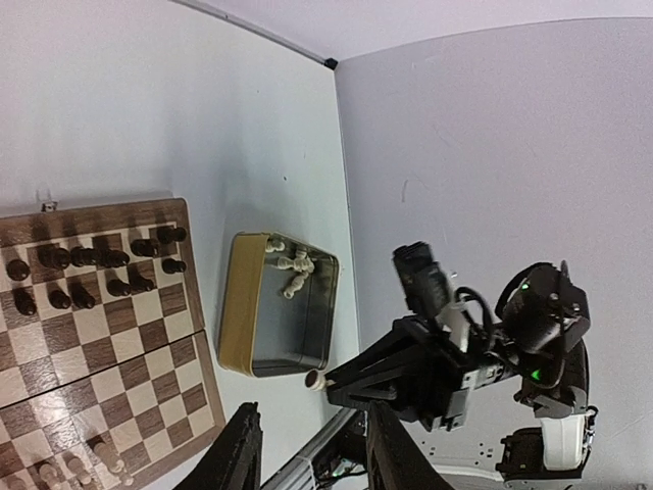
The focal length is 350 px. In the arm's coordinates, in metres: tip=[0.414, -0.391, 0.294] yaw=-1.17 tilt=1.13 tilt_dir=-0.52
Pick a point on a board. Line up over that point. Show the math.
Board: pixel (68, 357)
Where the gripper would land: (51, 324)
Error right in the picture ≈ 0.016 m
Error up in the picture ≈ -0.029 m
Picture right, in the arm's axes = (cos(yaw), sin(yaw)) = (cos(-1.17), sin(-1.17)) = (0.390, -0.921)
Picture up, in the arm's axes = (-sin(yaw), cos(yaw)) = (0.921, 0.390)
Move = error right * picture right + error up * picture up = 0.016 * (0.390, -0.921) + (-0.029) * (0.921, 0.390) = (-0.020, -0.026) m
Goal = tip + move = (0.414, -0.391) + (-0.020, -0.026) = (0.394, -0.417) m
Distance to move = sqrt((-0.020)^2 + (-0.026)^2) = 0.033 m
Lined up already (within 0.02 m)? 0.033 >= 0.02, so no
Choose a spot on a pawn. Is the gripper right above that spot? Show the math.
Pawn: pixel (170, 265)
Where the gripper would land: (51, 324)
Error right in the picture ≈ 0.117 m
Error up in the picture ≈ 0.056 m
Picture right, in the arm's axes = (cos(yaw), sin(yaw)) = (cos(-1.17), sin(-1.17)) = (0.390, -0.921)
Picture up, in the arm's axes = (-sin(yaw), cos(yaw)) = (0.921, 0.390)
Move = error right * picture right + error up * picture up = 0.117 * (0.390, -0.921) + 0.056 * (0.921, 0.390) = (0.097, -0.086) m
Goal = tip + move = (0.414, -0.391) + (0.097, -0.086) = (0.511, -0.477) m
Distance to move = sqrt(0.097^2 + (-0.086)^2) = 0.130 m
Lined up (within 0.02 m)? 0.130 >= 0.02, so no
